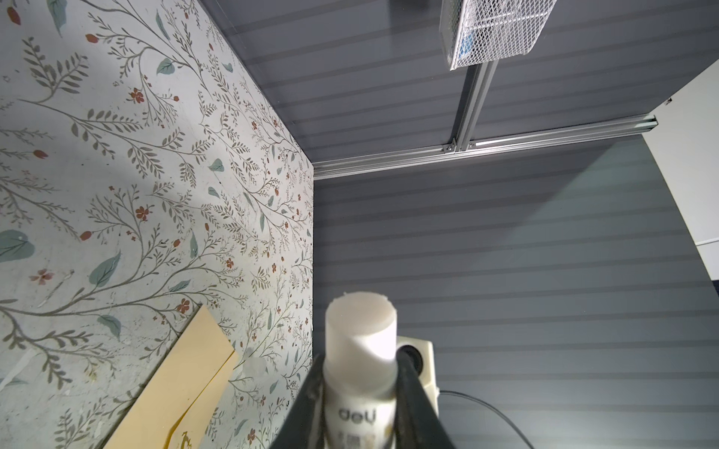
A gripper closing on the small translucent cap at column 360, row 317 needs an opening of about 2 cm.
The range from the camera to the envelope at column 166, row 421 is 25 cm.
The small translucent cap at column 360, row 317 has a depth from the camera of 8 cm.
